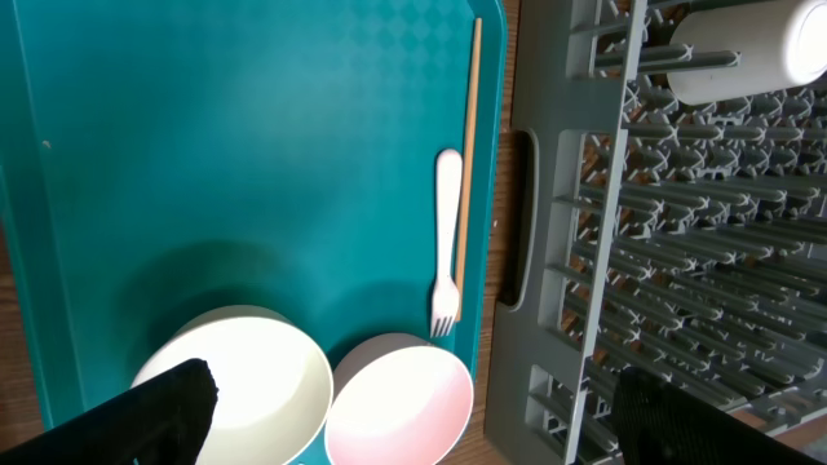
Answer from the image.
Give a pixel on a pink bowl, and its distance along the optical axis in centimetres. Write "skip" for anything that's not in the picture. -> 402,401, 36.4 cm
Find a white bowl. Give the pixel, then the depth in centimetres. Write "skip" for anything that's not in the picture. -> 246,380, 30.3 cm
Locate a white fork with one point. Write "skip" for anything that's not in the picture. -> 445,239
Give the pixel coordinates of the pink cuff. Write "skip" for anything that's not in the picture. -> skip
